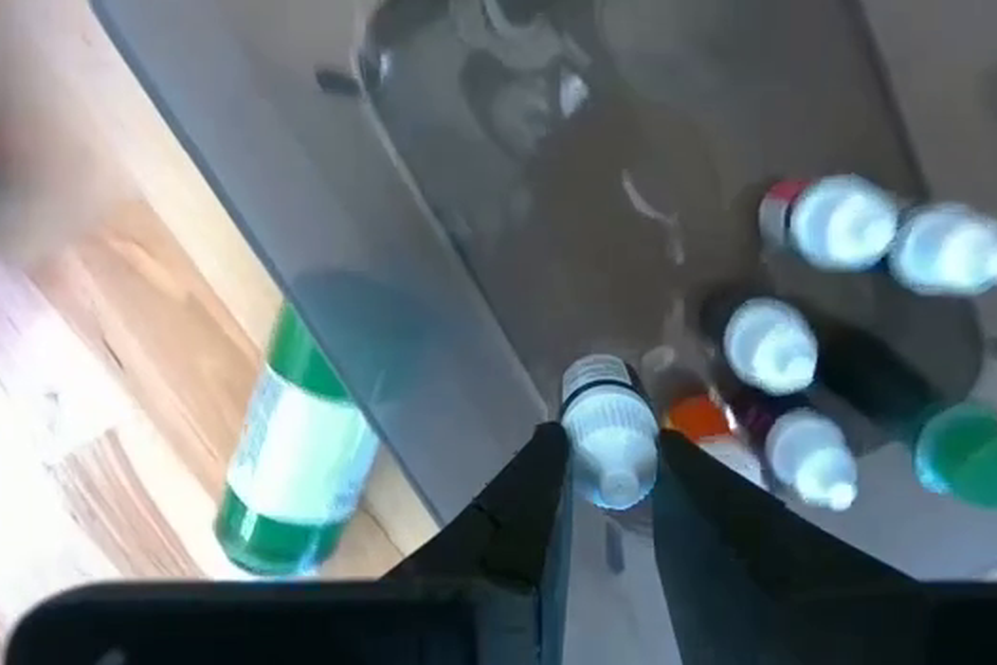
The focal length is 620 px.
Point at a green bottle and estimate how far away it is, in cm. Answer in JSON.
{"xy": [292, 455], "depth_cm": 15.2}
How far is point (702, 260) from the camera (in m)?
0.171
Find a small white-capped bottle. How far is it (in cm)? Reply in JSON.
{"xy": [603, 410], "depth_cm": 10.4}
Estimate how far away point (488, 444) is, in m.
0.188
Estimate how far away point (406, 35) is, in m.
0.156
